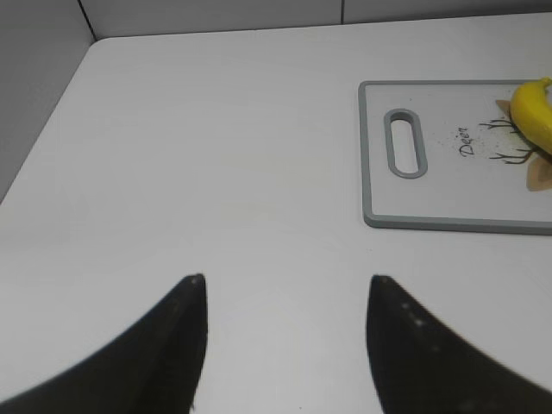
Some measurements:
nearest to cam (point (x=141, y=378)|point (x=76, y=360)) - Point (x=141, y=378).
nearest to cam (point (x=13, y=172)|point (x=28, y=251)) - Point (x=28, y=251).
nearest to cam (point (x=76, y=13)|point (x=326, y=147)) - Point (x=326, y=147).
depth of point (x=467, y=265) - 380 mm.
